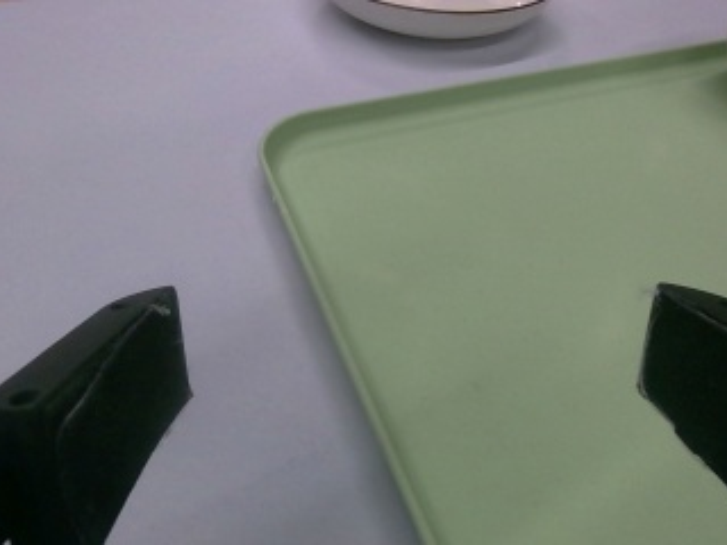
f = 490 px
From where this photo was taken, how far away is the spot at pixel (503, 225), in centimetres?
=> 22.0 cm
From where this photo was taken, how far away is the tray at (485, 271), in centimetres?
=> 20.2 cm
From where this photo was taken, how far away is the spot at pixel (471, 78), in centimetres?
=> 31.2 cm
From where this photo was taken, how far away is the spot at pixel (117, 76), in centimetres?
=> 28.9 cm
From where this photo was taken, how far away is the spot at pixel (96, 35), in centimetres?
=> 31.9 cm
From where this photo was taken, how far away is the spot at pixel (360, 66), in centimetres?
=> 31.3 cm
